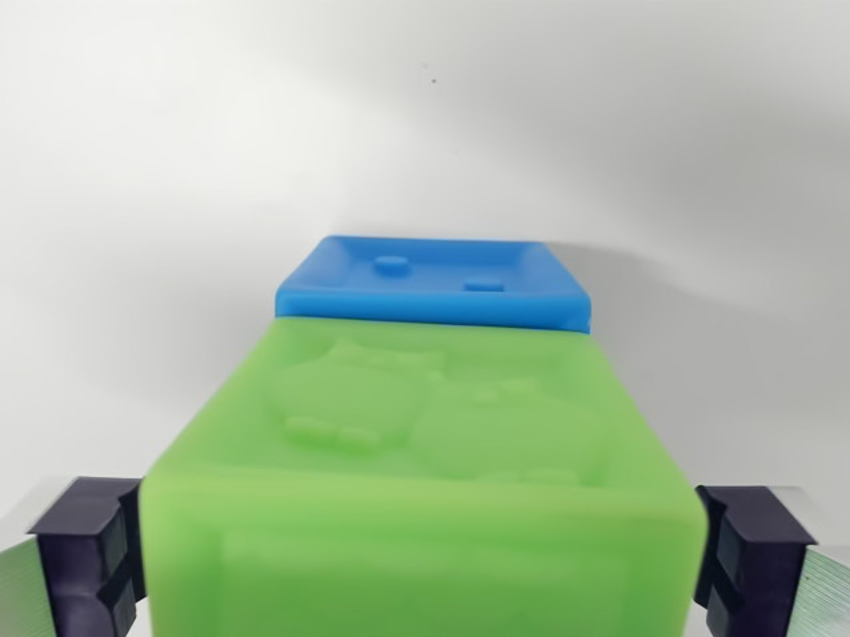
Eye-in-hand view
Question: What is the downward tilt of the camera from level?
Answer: 74°

